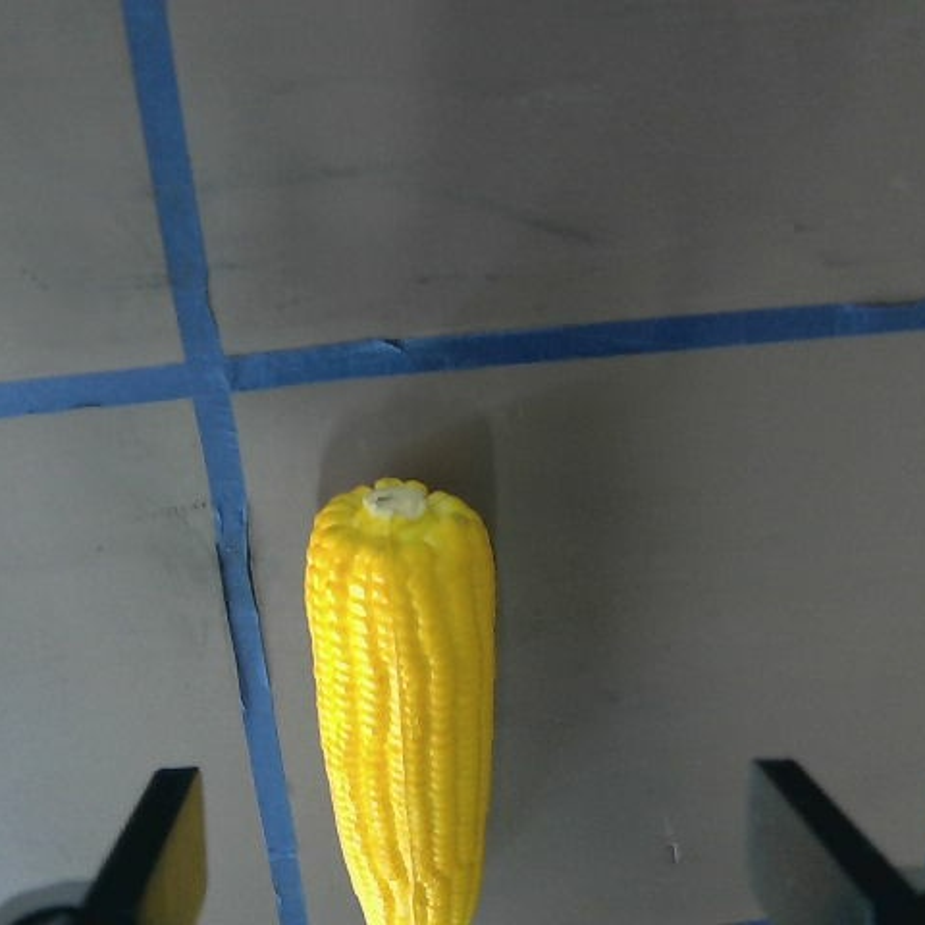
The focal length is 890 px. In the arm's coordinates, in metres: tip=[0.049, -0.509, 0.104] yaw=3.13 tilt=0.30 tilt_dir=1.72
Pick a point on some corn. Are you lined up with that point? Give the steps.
Corn: pixel (399, 586)
Spot straight below the gripper: (434, 597)
Error right in the image ≈ -0.009 m
Error up in the image ≈ 0.003 m
Image right, in the arm's axes = (cos(yaw), sin(yaw)) = (cos(3.13), sin(3.13)) = (-1.000, 0.012)
Image up, in the arm's axes = (-sin(yaw), cos(yaw)) = (-0.012, -1.000)
Move = error right × image right + error up × image up = -0.009 × (-1.000, 0.012) + 0.003 × (-0.012, -1.000) = (0.009, -0.003) m
Target = tip + move = (0.049, -0.509) + (0.009, -0.003) = (0.058, -0.512) m
Length of the move = √(0.009² + (-0.003)²) = 0.009 m
Lined up (within 0.02 m)? 0.009 < 0.02, so yes
